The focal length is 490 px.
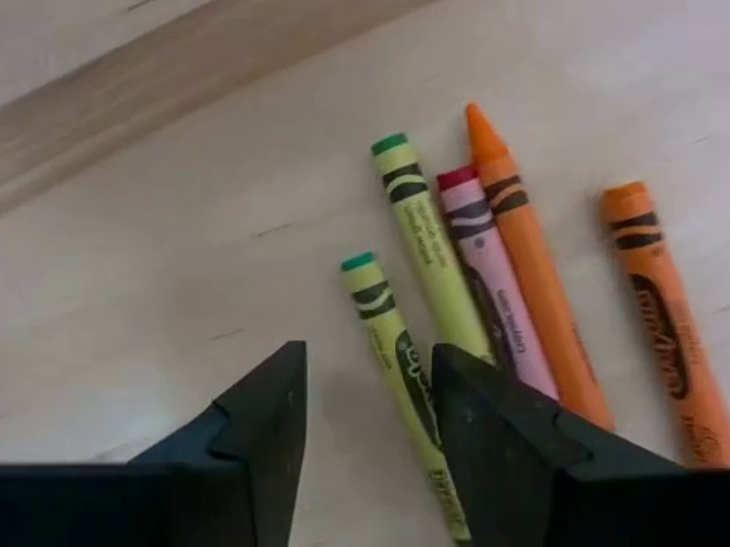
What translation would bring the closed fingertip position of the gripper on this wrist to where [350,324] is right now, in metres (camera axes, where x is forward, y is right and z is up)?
(0.005, -0.005, 0.008)

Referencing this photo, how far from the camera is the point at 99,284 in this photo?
11.5cm

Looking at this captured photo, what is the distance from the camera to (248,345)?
116 mm

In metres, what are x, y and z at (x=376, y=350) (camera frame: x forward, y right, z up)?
(0.112, 0.002, -0.017)

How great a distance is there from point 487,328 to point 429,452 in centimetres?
3.1

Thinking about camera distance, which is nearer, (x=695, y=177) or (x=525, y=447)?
(x=525, y=447)

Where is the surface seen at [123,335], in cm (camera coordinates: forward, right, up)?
(11.6, -5.9, -1.5)

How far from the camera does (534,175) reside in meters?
0.113

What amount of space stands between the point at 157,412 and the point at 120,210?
0.050m

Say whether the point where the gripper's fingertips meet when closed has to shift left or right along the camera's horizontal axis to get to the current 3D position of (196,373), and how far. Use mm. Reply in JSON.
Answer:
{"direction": "left", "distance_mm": 42}

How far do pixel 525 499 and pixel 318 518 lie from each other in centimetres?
6.7

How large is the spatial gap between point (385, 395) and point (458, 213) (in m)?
0.045

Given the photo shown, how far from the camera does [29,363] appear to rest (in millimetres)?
117

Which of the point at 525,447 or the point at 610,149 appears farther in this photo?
the point at 610,149

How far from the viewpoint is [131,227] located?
0.114 m

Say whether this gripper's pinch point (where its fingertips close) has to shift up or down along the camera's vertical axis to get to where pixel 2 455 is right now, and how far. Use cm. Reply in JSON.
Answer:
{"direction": "down", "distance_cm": 2.7}

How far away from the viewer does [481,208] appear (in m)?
0.107

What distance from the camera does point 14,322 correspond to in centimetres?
11.6

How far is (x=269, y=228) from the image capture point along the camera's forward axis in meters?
0.114

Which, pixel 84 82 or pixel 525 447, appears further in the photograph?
pixel 84 82

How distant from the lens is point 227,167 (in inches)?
4.44

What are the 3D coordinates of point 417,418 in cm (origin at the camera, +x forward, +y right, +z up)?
(11.2, 1.2, -3.3)

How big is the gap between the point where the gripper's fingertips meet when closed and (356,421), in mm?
17

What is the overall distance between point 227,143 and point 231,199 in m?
0.013

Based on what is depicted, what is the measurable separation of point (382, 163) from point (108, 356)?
3.17 inches
